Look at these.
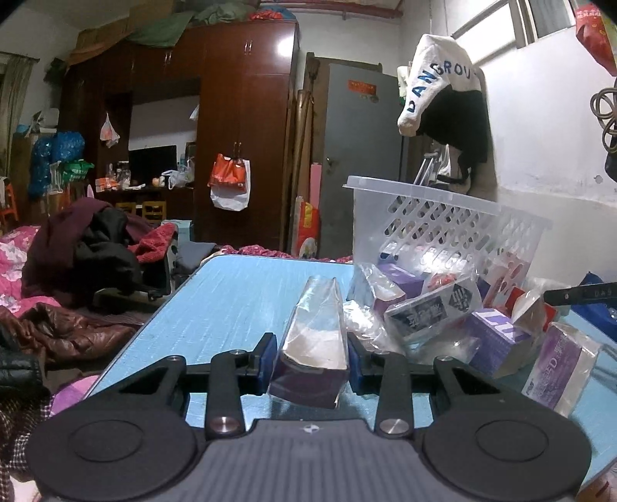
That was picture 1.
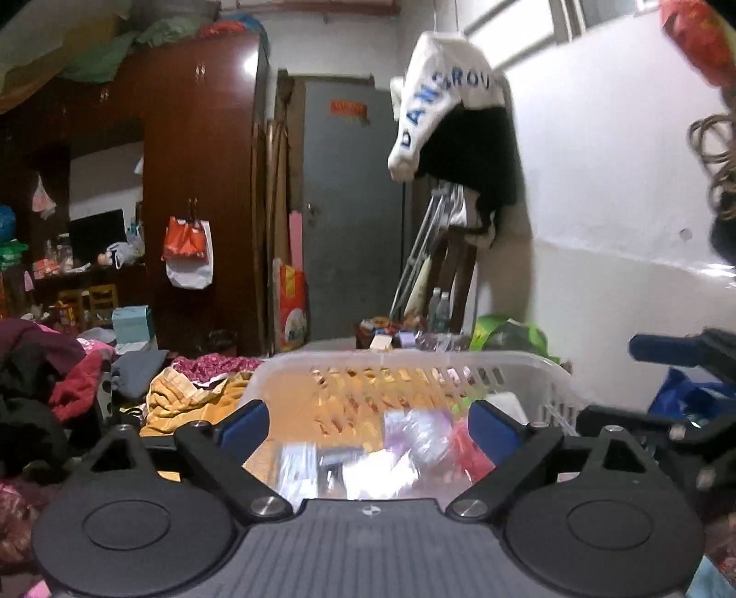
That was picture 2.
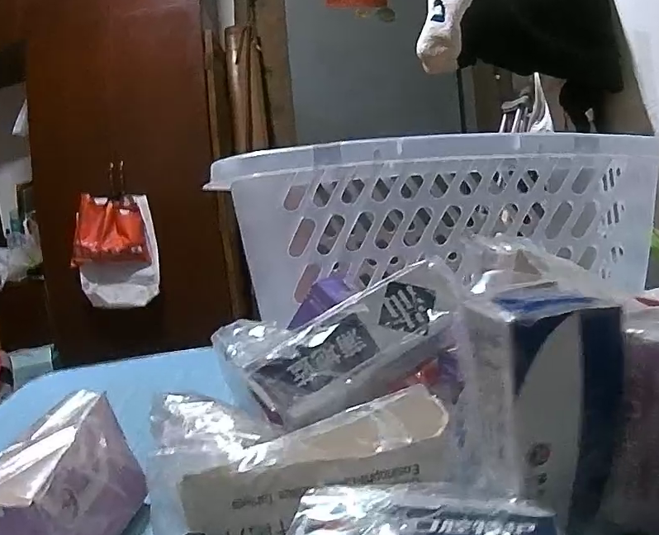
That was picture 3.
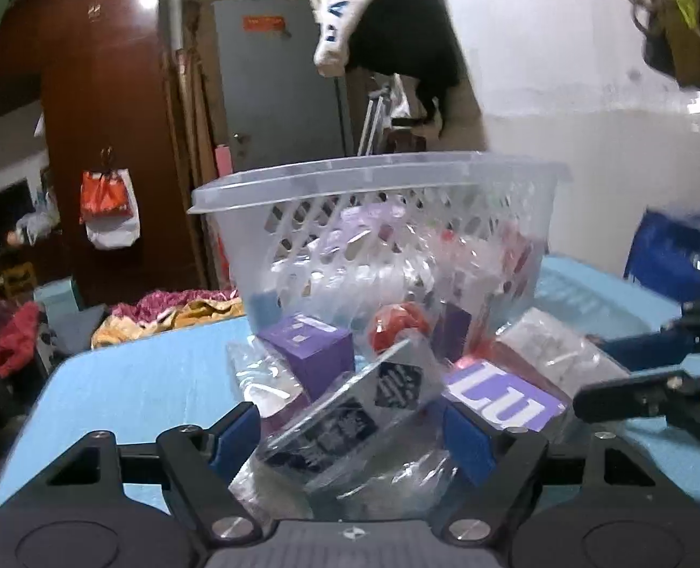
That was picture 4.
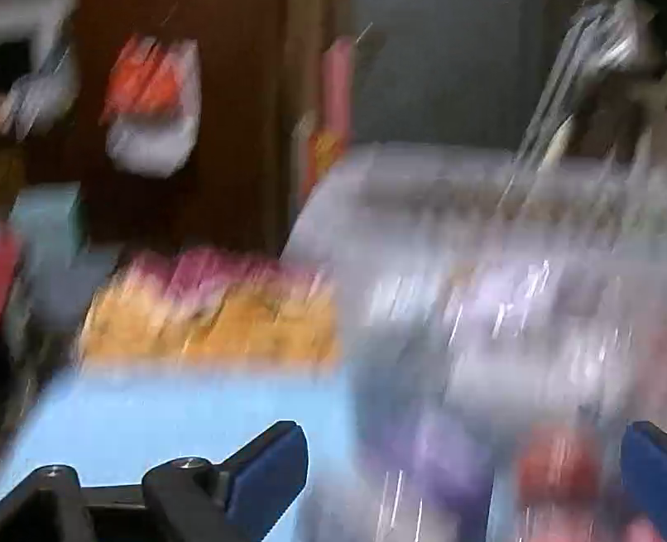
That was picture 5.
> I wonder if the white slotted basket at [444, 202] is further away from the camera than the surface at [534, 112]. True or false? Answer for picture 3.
false
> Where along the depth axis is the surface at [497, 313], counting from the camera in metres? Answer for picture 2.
1.31 m
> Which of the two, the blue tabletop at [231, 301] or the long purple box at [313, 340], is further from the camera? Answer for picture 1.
the blue tabletop
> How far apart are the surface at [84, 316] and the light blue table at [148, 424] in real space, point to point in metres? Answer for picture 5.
0.91 m
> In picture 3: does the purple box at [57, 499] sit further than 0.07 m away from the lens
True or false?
true
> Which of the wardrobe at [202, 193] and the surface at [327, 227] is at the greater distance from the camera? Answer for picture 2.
the surface at [327, 227]
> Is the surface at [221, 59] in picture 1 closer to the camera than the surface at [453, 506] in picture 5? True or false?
false
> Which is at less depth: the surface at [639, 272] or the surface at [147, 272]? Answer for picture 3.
the surface at [639, 272]
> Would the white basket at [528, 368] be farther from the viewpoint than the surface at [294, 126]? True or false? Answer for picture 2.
false
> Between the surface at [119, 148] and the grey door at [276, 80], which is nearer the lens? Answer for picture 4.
the surface at [119, 148]
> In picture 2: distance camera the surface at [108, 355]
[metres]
0.77 m
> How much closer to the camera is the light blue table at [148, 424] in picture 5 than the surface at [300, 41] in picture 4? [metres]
1.94 m
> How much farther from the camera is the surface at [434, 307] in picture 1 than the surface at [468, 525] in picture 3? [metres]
0.07 m
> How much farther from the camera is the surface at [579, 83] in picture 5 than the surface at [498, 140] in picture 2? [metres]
0.63 m
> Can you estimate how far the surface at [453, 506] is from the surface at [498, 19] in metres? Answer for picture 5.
2.57 m
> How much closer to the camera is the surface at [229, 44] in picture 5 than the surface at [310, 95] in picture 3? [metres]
0.50 m
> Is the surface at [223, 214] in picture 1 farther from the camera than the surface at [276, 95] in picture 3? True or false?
false
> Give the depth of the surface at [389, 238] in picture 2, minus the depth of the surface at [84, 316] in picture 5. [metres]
1.37 m
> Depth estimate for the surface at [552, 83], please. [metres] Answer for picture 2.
0.77 m
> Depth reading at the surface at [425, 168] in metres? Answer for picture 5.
0.42 m
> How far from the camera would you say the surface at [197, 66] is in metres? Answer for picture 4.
2.25 m
